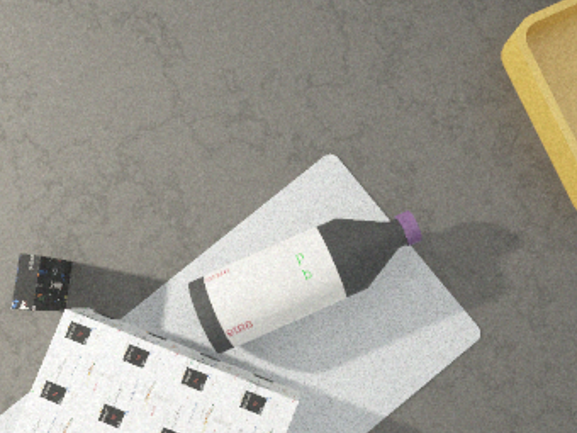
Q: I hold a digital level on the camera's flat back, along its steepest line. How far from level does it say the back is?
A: 8 deg
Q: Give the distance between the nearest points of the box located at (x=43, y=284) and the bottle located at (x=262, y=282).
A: 12.1 centimeters
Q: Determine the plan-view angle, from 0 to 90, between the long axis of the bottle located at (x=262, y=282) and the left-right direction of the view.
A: 24 deg
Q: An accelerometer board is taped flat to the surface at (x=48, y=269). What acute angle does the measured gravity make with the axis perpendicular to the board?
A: 89 deg
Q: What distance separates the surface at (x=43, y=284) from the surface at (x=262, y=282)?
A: 19.0 centimeters
